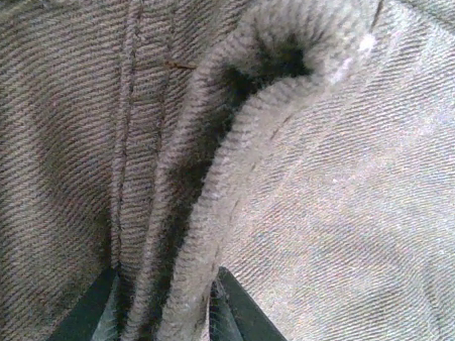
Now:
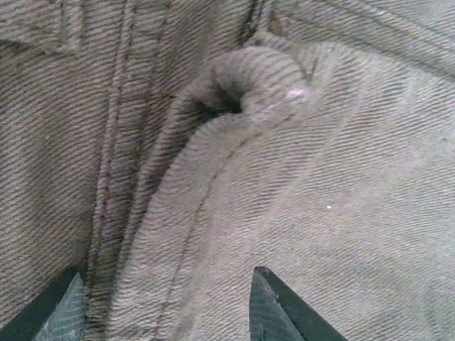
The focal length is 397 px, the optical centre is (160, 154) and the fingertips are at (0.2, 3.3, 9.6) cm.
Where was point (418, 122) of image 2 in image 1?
[431, 85]
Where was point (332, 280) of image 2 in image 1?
[332, 257]
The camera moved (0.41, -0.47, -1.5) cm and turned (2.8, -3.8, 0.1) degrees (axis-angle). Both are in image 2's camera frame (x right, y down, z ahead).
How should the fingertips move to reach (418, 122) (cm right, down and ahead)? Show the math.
In image 1: (431, 85)
Lens distortion: small
Without the rotation = (431, 85) rotated by (-2.8, 3.8, -0.1) degrees = (469, 101)
Parallax in x = 469 − 418 = 51 px
Pixels from centre = 469 − 160 = 309 px
Depth = (focal length × move right − pixels from centre × move ahead) / parallax = (397 × 0.41 − 309 × (-1.5)) / 51 = (162.77 − (-463.5)) / 51 = 626.27 / 51 = 12.3 cm
Right of the camera = (x − centre x) × depth / focal length = (418 − 160) × 12.3 / 397 = 8.0 cm
Down from the camera = (y − centre y) × depth / focal length = (122 − 154) × 12.3 / 397 = -1.0 cm
From the fingertips = (right, down, depth) − fingertips = (8.0, -1.0, 12.3) − (0.2, 3.3, 9.6) = (7.8, -4.3, 2.7) cm
Between the fingers? no
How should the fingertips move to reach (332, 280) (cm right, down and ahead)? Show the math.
In image 1: (332, 257)
Lens distortion: small
Without the rotation = (332, 257) rotated by (-2.8, 3.8, -0.1) degrees = (367, 281)
Parallax in x = 367 − 332 = 35 px
Pixels from centre = 367 − 160 = 207 px
Depth = (focal length × move right − pixels from centre × move ahead) / parallax = (397 × 0.41 − 207 × (-1.5)) / 35 = (162.77 − (-310.5)) / 35 = 473.27 / 35 = 13.5 cm
Right of the camera = (x − centre x) × depth / focal length = (332 − 160) × 13.5 / 397 = 5.8 cm
Down from the camera = (y − centre y) × depth / focal length = (280 − 154) × 13.5 / 397 = 4.3 cm
From the fingertips = (right, down, depth) − fingertips = (5.8, 4.3, 13.5) − (0.2, 3.3, 9.6) = (5.6, 1.0, 3.9) cm
Between the fingers? no
